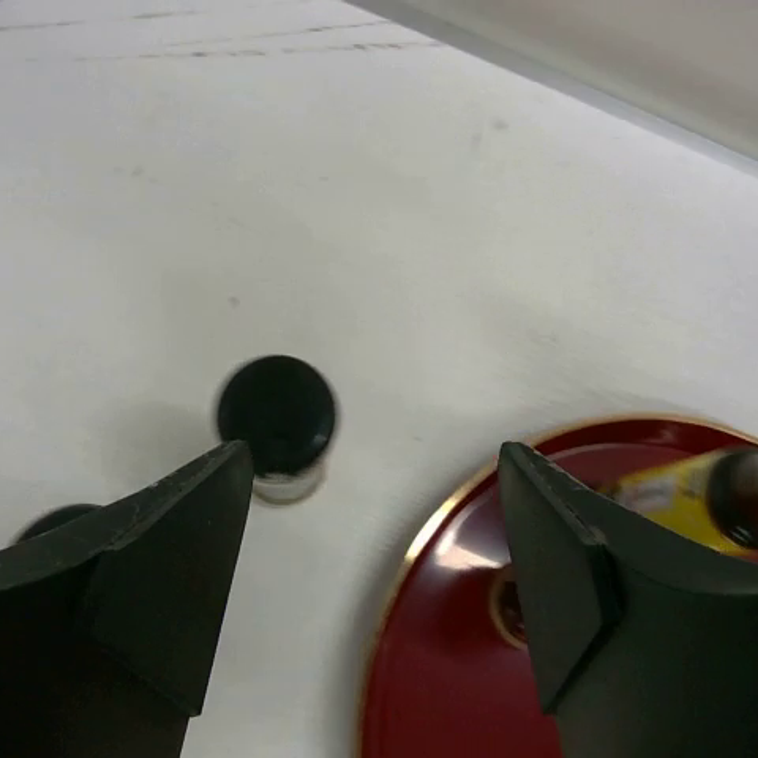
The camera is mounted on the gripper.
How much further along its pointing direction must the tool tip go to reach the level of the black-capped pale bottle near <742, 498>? 1.9 centimeters
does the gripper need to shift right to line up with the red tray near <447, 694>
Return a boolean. true
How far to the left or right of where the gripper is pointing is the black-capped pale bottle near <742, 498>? right: 12.2 centimeters
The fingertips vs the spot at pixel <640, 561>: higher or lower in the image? higher
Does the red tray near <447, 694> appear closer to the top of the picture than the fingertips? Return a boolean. false
